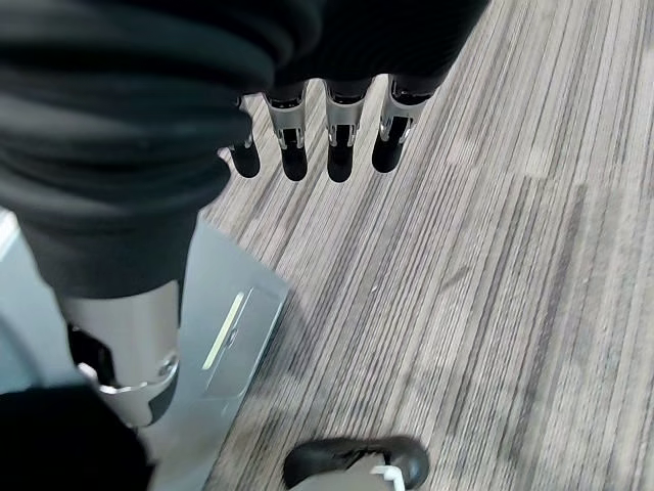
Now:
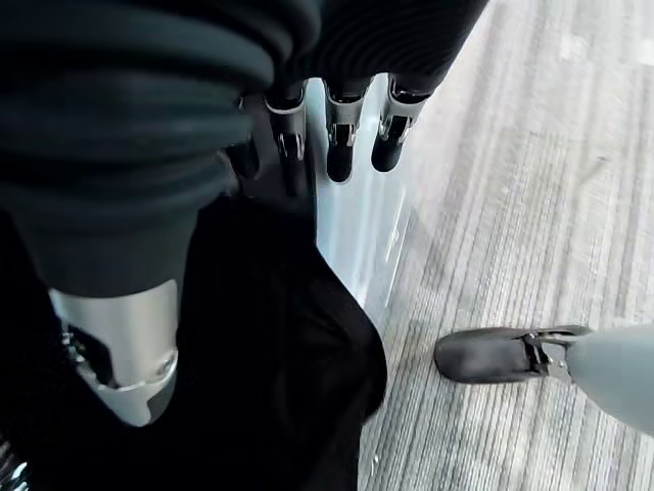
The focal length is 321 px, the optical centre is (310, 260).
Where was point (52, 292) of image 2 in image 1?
on the gripper
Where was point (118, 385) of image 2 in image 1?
on the gripper
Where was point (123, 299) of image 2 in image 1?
on the gripper
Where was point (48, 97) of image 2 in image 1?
on the gripper
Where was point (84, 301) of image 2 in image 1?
on the gripper
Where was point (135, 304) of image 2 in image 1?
on the gripper
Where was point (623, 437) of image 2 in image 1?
out of view
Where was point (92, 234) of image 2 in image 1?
on the gripper
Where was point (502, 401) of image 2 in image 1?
out of view
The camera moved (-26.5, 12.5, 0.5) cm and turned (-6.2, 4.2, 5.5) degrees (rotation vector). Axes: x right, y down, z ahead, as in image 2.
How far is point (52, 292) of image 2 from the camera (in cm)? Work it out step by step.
In image 1: it moves with the camera, so can't triangulate
Estimated depth ≈ 5.1 cm
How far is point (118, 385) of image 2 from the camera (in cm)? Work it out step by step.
In image 1: it moves with the camera, so can't triangulate
Estimated depth ≈ 6.2 cm
